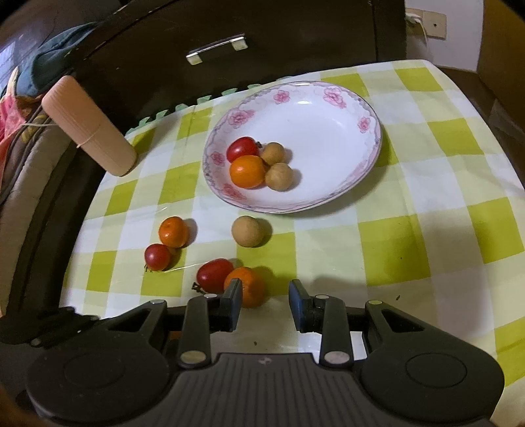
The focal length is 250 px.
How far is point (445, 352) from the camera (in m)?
0.049
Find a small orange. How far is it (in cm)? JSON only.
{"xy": [249, 290], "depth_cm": 18.0}
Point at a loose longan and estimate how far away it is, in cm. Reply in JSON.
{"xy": [248, 235], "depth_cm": 20.9}
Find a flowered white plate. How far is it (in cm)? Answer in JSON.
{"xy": [328, 124], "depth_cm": 24.8}
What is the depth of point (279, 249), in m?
0.215
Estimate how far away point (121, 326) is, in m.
0.069
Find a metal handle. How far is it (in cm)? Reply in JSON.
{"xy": [216, 49], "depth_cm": 27.2}
